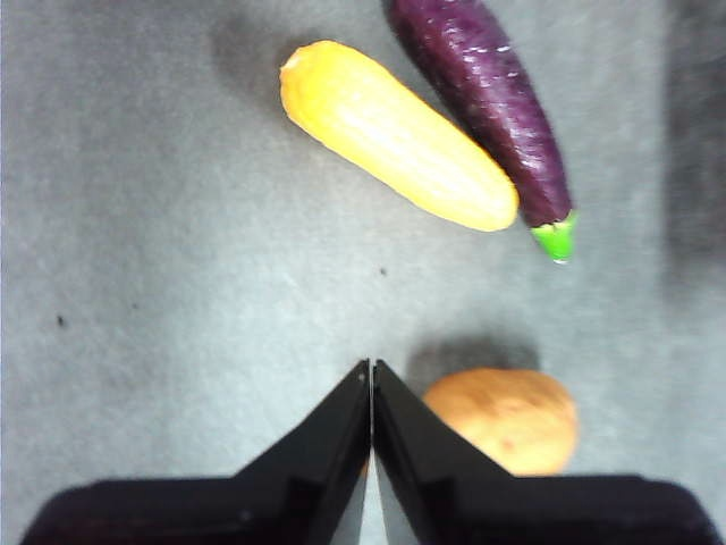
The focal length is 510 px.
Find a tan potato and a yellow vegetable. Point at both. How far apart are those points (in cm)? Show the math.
Tan potato: at (515, 413), depth ~ 25.1 cm
Yellow vegetable: at (344, 99), depth ~ 21.5 cm
Offset across the image ~ 16.3 cm
Depth offset = 25.1 - 21.5 = 3.6 cm
Total distance = sqrt(offset across the image**2 + depth offset**2) = sqrt(16.3**2 + 3.6**2) = 16.7 cm
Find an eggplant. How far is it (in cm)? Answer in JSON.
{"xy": [455, 40], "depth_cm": 23.5}
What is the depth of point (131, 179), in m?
0.22
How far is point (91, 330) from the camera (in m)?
0.22
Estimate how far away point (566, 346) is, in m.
0.32
